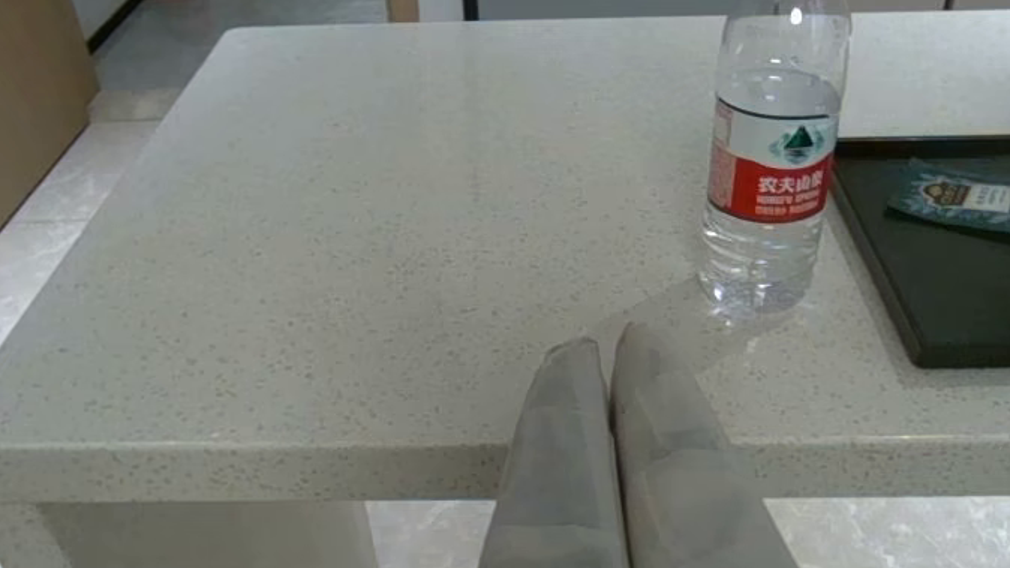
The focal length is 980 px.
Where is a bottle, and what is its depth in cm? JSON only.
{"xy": [785, 33], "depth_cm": 45.4}
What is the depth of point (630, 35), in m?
0.894
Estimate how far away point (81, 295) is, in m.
0.574
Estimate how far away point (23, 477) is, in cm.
48.8
